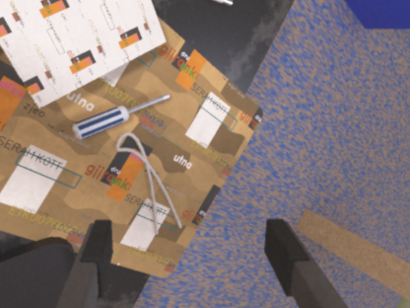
Operator: For this image, determine the depth of the book located at column 74, row 22. I need it in inches. Roughly is fine.
Robot: I'd estimate 13 inches.
Operator: which is nearer, point column 2, row 175 or point column 316, row 178
Robot: Point column 2, row 175 sits closer.
Operator: In three-dimensional space, how far apart are the screwdriver located at column 110, row 118 and the book located at column 74, row 22? I need it in inches. Roughly is fine.
Robot: Just about 5 inches.
Operator: Looking at this photo, what's the depth of the screwdriver located at column 110, row 118? I need it in inches. Roughly is fine.
Robot: The screwdriver located at column 110, row 118 sits about 15 inches away.
Operator: Tell me the distance between the camera and point column 241, row 244. I need it in inches. Roughly is fine.
Robot: It's roughly 84 inches from the lens.
